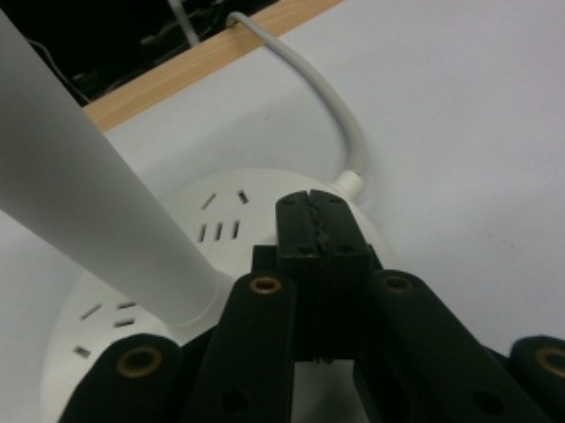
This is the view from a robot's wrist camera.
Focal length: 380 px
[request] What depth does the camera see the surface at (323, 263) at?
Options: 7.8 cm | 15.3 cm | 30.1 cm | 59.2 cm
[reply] 7.8 cm
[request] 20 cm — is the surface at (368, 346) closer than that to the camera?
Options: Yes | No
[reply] Yes
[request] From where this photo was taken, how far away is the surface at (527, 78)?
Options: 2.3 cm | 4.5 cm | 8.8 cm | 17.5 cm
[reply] 17.5 cm
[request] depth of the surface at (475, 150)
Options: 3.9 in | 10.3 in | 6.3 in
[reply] 6.3 in
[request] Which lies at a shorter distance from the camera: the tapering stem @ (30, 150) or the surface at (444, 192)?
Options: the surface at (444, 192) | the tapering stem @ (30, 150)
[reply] the tapering stem @ (30, 150)
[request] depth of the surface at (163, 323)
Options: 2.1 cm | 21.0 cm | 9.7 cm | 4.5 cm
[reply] 9.7 cm
